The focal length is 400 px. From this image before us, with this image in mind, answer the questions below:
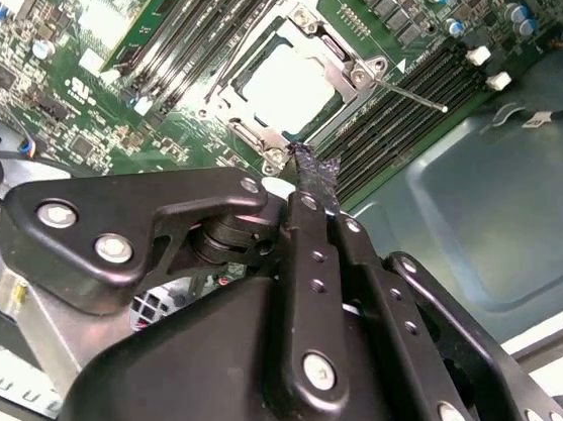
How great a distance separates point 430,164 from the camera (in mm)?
255

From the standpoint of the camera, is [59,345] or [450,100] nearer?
[59,345]

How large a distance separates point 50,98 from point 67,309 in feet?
0.731

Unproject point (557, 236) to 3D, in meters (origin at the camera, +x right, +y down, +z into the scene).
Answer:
(0.109, 0.010, 0.159)

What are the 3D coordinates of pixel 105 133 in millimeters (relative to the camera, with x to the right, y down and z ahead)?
(-114, -50, 256)

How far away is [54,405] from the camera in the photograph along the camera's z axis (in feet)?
0.920

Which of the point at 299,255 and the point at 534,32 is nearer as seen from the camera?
the point at 299,255

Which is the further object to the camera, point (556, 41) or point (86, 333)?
point (556, 41)

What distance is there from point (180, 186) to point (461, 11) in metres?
0.195

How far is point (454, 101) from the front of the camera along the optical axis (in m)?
0.239

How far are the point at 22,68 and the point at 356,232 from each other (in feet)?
0.751

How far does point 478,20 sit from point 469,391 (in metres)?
0.201

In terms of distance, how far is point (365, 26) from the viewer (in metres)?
0.219

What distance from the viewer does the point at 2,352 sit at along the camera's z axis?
251mm

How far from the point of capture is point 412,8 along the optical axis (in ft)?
0.698

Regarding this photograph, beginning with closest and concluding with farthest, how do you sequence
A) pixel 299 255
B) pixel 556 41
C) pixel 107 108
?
pixel 299 255 → pixel 556 41 → pixel 107 108

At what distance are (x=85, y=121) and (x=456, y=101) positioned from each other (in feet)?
0.755

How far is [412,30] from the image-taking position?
21.5 cm

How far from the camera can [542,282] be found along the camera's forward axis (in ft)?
0.497

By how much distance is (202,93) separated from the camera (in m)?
0.239

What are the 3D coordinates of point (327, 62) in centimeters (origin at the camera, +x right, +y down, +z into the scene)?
(2.6, -8.3, 22.3)

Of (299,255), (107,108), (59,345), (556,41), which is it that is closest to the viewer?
(59,345)

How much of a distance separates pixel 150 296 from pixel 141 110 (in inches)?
6.78
